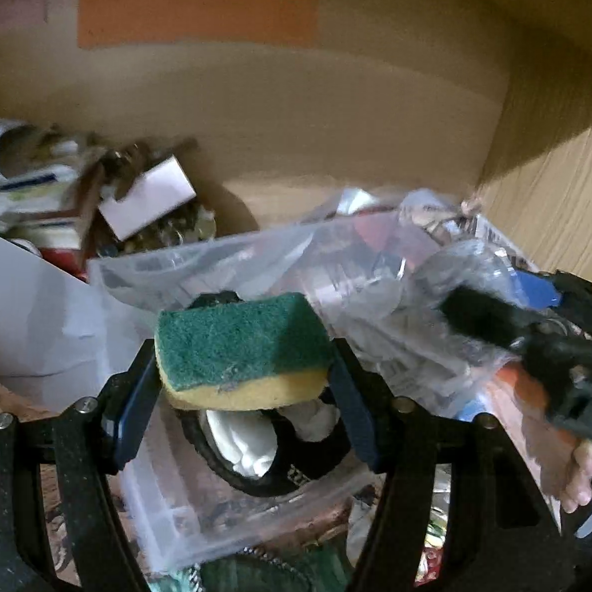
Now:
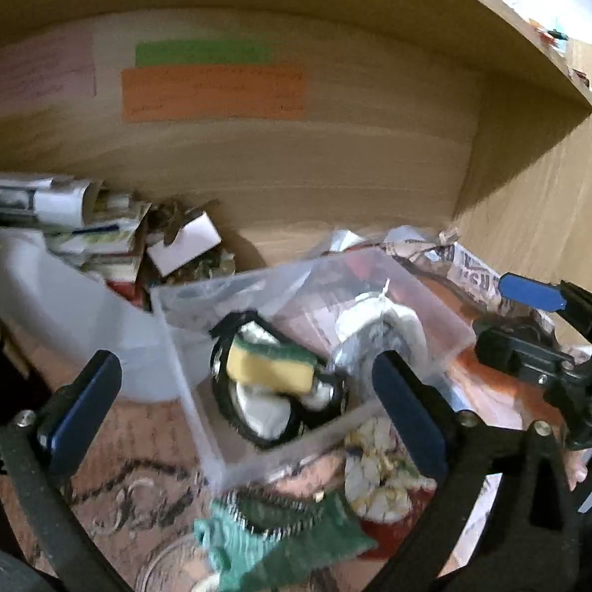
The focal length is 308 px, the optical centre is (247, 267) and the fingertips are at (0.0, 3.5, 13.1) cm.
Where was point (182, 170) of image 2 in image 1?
[153, 108]
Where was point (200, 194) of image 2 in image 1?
[174, 137]
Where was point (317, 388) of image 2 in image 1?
[315, 405]
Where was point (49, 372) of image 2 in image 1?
out of view
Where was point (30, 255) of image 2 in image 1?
out of view
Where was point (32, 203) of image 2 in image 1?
out of view
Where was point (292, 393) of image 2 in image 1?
[279, 410]
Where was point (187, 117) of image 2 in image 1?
[158, 39]
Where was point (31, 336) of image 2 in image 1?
out of view
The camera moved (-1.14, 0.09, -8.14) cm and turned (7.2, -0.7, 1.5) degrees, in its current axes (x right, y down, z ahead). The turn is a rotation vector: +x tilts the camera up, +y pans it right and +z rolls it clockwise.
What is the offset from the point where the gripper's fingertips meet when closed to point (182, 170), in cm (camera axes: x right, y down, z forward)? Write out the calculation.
Match in image 1: (153, 108)
Lens distortion: too large to triangulate
Depth ≈ 33.7 cm
Right of the camera ≈ -7.4 cm
Down from the camera ≈ -11.1 cm
From the fingertips = (right, down, depth) - fingertips = (-7.4, -11.1, 33.7) - (0.0, 3.5, 13.1) = (-7.4, -14.6, 20.6) cm
Between the fingers? no
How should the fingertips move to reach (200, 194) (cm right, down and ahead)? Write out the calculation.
Match in image 1: (174, 137)
Lens distortion: too large to triangulate
Depth ≈ 36.0 cm
Right of the camera ≈ -5.6 cm
Down from the camera ≈ -8.7 cm
From the fingertips = (right, down, depth) - fingertips = (-5.6, -8.7, 36.0) - (0.0, 3.5, 13.1) = (-5.6, -12.2, 22.9) cm
Between the fingers? no
